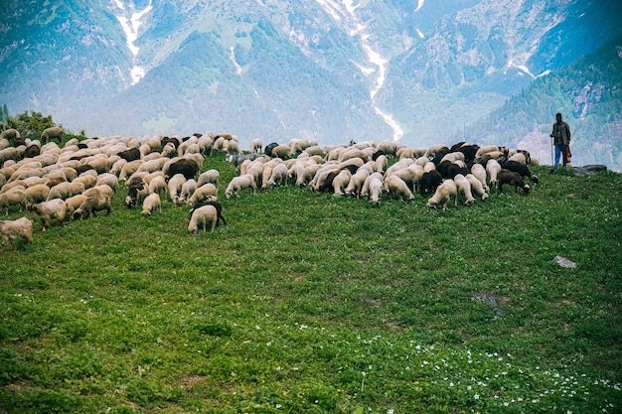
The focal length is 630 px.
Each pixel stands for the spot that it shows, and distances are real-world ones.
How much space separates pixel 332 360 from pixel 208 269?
741 centimetres

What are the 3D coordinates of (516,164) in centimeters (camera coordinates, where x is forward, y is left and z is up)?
(2992, -975, 203)

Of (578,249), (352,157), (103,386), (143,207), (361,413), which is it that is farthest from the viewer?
(352,157)

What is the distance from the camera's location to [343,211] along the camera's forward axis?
87.0ft

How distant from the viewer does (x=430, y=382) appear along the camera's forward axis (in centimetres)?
1380

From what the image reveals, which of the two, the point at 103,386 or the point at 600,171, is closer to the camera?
the point at 103,386

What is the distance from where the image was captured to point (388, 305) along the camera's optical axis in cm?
1881

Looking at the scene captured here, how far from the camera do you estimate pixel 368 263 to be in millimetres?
21734

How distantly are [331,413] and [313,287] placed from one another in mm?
7649

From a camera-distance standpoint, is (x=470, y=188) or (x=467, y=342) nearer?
(x=467, y=342)

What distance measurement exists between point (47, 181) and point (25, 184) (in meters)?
1.00

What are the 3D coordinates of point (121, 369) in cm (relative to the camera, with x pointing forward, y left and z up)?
(1280, 385, -331)

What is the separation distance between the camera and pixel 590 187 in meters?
28.4

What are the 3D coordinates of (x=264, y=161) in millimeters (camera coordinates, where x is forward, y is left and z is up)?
(33656, 2471, 2444)

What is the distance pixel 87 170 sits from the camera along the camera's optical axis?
31203 millimetres

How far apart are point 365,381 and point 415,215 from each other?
13124 millimetres

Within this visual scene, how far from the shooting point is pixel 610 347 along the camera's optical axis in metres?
16.2

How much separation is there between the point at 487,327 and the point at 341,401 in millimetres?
6377

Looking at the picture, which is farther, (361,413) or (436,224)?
(436,224)

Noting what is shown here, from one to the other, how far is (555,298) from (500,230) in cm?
518

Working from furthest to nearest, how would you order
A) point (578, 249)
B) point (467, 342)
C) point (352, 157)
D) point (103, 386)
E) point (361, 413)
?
1. point (352, 157)
2. point (578, 249)
3. point (467, 342)
4. point (103, 386)
5. point (361, 413)

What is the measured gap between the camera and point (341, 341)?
1543 cm

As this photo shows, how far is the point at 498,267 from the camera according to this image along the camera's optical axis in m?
20.7
